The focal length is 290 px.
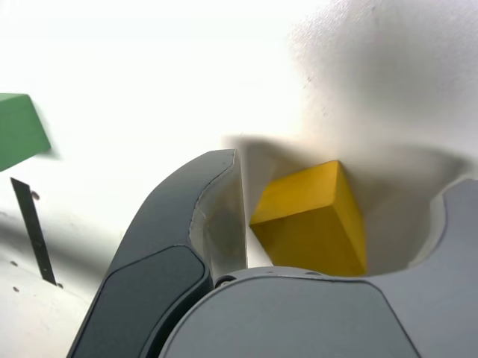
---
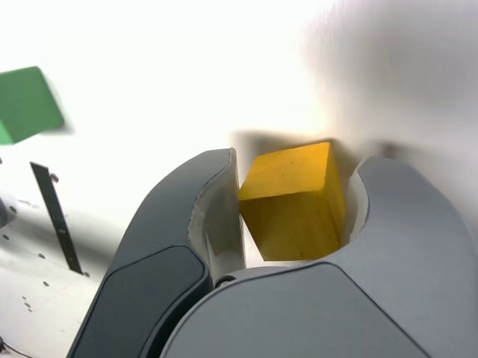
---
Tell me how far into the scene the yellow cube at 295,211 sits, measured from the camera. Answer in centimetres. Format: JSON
{"result_cm": 11.9}

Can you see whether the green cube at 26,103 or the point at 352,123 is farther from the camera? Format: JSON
{"result": "green cube at 26,103"}

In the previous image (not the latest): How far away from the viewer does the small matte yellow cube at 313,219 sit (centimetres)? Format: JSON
{"result_cm": 12.1}

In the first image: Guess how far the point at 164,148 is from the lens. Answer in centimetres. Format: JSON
{"result_cm": 17.9}

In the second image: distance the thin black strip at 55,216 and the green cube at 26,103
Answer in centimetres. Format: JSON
{"result_cm": 13.8}

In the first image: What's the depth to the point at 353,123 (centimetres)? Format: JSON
{"result_cm": 13.6}

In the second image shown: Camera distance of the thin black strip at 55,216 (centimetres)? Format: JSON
{"result_cm": 28.6}

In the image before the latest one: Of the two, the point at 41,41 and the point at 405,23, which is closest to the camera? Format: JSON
{"result": "point at 405,23"}

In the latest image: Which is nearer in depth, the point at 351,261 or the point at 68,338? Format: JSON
{"result": "point at 351,261"}

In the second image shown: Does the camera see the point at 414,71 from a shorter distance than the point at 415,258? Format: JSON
{"result": false}

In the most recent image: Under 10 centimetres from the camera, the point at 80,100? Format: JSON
{"result": false}

